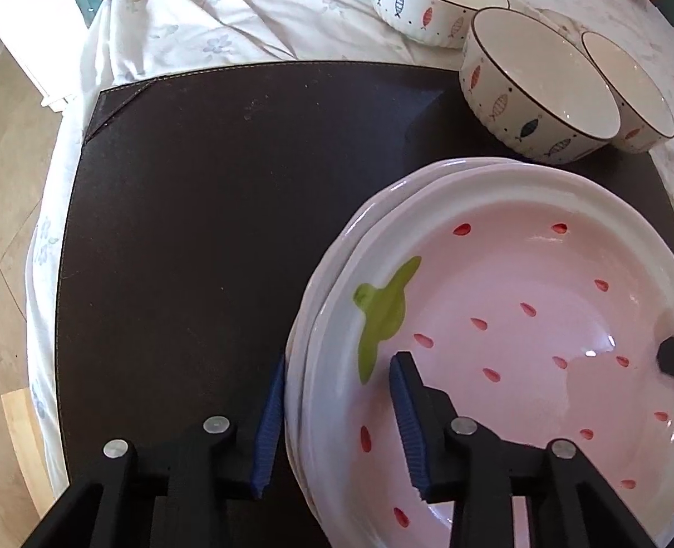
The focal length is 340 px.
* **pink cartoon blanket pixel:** No pink cartoon blanket in this image.
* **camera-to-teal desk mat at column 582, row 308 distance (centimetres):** Not in the image.
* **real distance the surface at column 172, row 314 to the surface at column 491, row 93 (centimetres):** 20
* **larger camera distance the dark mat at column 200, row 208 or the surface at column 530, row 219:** dark mat at column 200, row 208
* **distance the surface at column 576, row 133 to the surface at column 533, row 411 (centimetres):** 14
